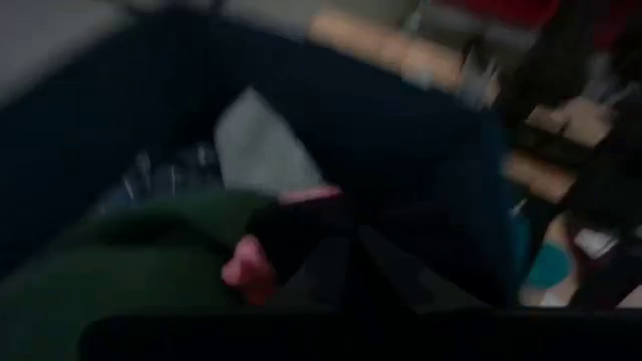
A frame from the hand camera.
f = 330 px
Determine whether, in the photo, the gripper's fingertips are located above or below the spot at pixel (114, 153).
below
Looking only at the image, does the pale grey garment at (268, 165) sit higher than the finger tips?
yes
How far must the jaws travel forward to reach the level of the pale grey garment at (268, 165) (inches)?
7.0
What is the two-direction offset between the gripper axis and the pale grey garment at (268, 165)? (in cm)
6.0 to the left and 2.8 down
